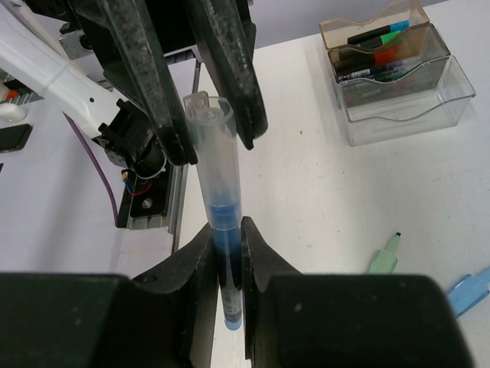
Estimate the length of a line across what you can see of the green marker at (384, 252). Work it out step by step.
Real size ≈ 2.2 cm
Endpoints: (378, 250), (395, 257)
Size in the image = √((395 - 378)² + (257 - 250)²) = 18 px
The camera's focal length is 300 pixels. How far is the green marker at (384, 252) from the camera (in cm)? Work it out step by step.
Depth = focal length · real size / size in the image = 300 · 2.2 / 18 = 36.7 cm
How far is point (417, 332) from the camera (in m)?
0.031
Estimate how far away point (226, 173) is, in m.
0.075
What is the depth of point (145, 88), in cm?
6.7
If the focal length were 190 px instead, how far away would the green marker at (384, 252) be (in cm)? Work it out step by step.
Depth = focal length · real size / size in the image = 190 · 2.2 / 18 = 23.2 cm
